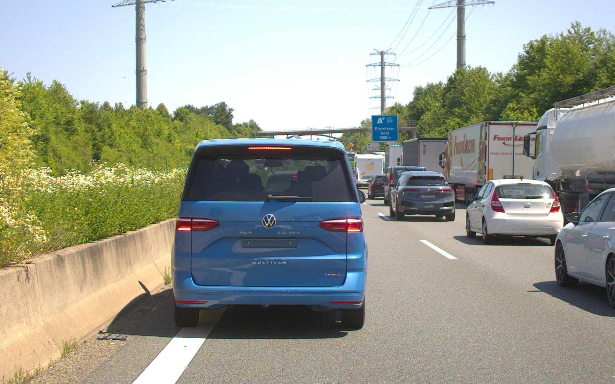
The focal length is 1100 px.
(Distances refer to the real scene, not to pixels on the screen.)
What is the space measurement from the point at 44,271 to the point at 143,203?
17.6ft

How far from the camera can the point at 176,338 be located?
10.2 meters

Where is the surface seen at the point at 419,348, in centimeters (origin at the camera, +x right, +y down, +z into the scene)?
(101, 141, 972)

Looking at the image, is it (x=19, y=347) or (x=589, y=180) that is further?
(x=589, y=180)

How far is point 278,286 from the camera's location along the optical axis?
10121 mm

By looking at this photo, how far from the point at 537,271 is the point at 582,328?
6.74m

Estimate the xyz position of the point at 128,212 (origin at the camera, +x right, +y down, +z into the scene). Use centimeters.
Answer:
(-205, 28, 1268)

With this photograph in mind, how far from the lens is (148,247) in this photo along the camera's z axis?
1408cm

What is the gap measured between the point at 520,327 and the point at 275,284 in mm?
2739

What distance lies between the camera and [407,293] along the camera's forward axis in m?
14.4

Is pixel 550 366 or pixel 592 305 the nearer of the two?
pixel 550 366

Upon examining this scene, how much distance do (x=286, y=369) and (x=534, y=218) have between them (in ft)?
53.3

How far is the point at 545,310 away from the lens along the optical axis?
41.3 ft

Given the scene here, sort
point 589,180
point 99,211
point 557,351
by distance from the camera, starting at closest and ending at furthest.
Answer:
point 557,351 < point 99,211 < point 589,180

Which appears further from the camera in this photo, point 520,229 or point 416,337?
point 520,229

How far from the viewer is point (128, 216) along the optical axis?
41.7ft

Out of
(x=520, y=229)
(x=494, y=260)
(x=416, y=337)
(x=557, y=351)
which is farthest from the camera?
(x=520, y=229)

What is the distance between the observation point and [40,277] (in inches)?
346

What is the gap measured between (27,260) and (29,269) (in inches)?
2.9

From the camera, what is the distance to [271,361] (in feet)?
29.8

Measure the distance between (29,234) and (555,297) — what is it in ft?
25.3

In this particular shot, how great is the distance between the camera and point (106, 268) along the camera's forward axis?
11.4 metres

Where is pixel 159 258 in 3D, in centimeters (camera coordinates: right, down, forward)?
(-196, 94, 1467)
